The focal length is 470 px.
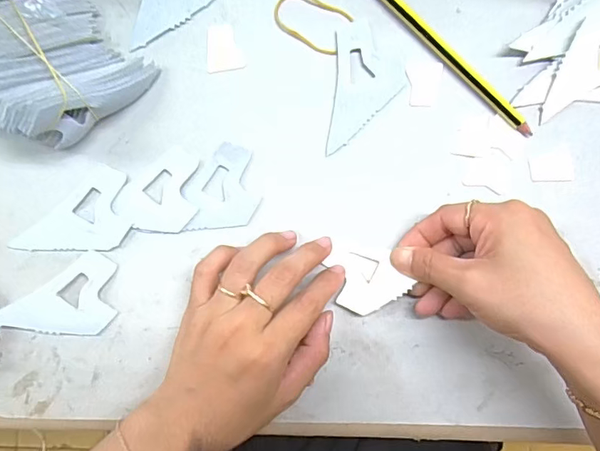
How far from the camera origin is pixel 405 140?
31.3 cm

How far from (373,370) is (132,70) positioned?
0.248 m

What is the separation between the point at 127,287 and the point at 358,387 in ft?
0.551

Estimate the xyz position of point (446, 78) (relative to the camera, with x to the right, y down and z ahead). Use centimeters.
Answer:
(9.5, -9.5, 30.6)

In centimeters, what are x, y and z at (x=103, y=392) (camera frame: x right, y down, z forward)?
(-13.1, 11.1, 31.7)

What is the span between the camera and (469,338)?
0.321 metres

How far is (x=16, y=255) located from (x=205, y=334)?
0.468 feet

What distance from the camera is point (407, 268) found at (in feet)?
0.974

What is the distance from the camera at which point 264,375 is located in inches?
10.25

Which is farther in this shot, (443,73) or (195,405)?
(443,73)

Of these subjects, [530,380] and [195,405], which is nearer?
[195,405]

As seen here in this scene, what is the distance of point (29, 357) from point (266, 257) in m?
0.175

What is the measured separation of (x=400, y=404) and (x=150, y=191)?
0.219 metres

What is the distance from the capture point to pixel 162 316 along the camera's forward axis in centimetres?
31.5

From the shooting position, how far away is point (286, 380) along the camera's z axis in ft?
0.931

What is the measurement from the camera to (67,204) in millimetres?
307

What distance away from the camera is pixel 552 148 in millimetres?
313

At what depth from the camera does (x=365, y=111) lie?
0.309 metres

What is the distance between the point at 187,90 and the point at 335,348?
19.6cm

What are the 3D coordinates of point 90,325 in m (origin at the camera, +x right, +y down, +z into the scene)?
(-0.138, 0.065, 0.312)
